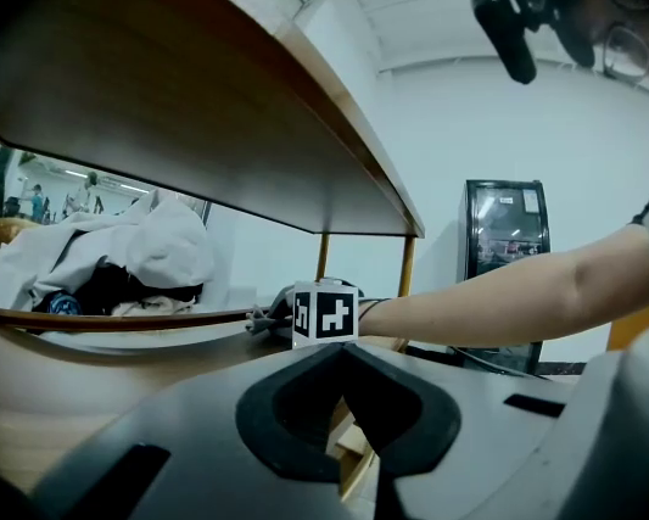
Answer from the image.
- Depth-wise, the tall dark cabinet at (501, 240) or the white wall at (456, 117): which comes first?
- the tall dark cabinet
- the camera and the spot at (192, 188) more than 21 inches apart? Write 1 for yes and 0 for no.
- 0
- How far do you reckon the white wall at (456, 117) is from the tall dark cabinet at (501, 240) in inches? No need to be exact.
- approx. 43 inches
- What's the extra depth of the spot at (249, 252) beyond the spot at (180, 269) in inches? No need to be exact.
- approx. 6 inches
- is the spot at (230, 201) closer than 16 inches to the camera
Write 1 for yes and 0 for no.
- 1
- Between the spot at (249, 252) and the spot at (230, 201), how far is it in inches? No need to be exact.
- approx. 11 inches
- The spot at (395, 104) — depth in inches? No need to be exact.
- approx. 49 inches
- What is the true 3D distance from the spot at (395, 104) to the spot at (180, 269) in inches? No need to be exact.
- approx. 74 inches
